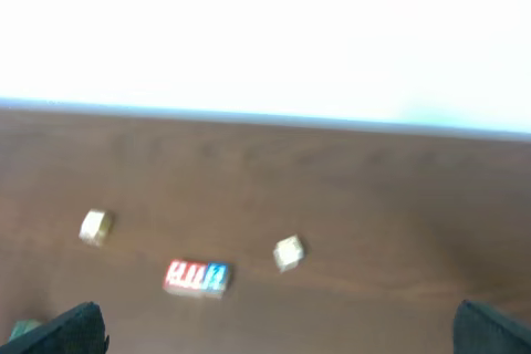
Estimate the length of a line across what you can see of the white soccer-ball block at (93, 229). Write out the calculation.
Actual span ≈ 6.2 cm
Edge pixels: (89, 243), (100, 210)
Span in pixels = √((100 − 89)² + (243 − 210)²) = 35 px
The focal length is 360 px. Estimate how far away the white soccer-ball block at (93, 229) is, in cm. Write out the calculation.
Depth = focal length × actual span ÷ span in pixels = 360 × 6.2 ÷ 35 = 63.8 cm
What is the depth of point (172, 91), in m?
0.795
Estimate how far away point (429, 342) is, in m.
0.488
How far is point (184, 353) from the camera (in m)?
0.513
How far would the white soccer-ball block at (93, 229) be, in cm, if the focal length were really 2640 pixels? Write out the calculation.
Depth = focal length × actual span ÷ span in pixels = 2640 × 6.2 ÷ 35 = 467.7 cm
